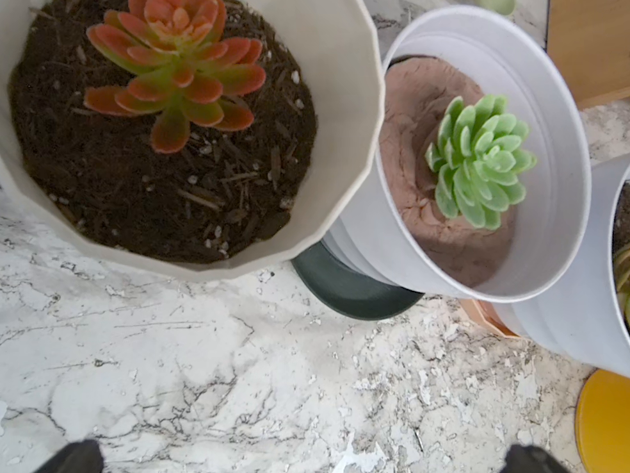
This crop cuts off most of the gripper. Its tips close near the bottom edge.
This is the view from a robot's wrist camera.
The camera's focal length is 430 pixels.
Prompt: Compute the x-y correction (gripper frame, no approach) needed to point the gripper at the green succulent seen at column 477, row 159.
Response: 8.2 centimetres right / 2.1 centimetres up.

Prompt: What tool-frame translation puts the tip on the pink succulent seen at column 195, row 74?
Response: 4.0 centimetres left / 6.1 centimetres up / 10.7 centimetres forward.

Prompt: The green succulent seen at column 477, row 159 — how far ahead of the fingertips along the approach axis?
Response: Around 13.0 centimetres.

